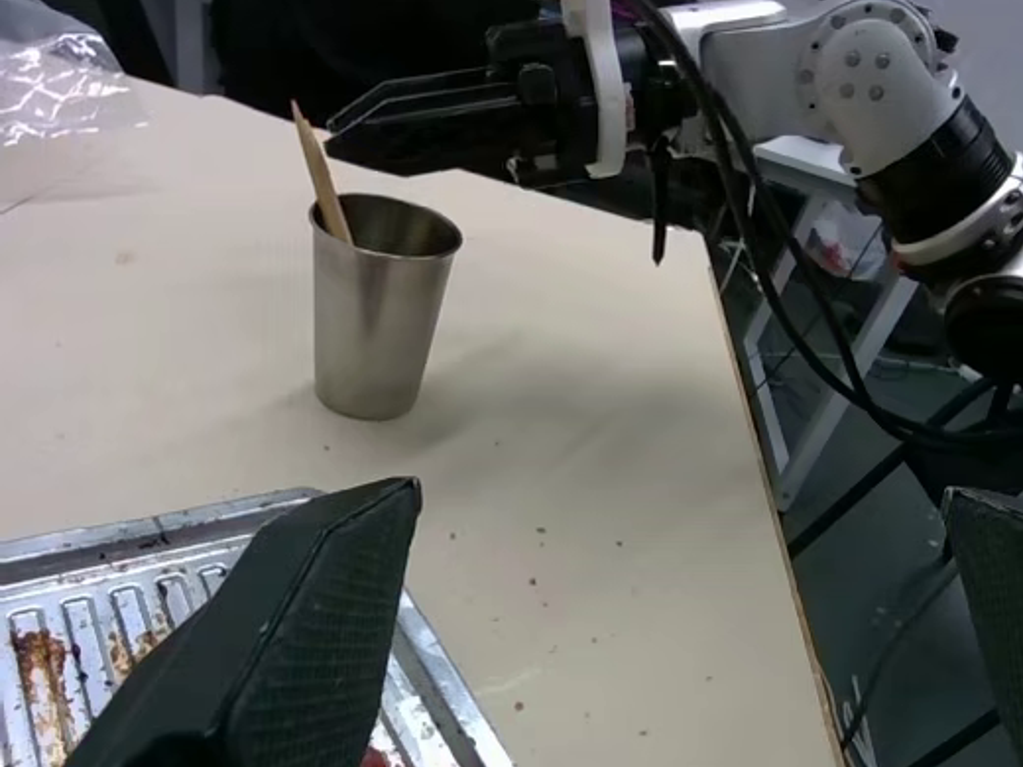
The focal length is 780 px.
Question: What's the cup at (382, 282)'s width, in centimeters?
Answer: 5 cm

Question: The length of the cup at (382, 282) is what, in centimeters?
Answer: 10 cm

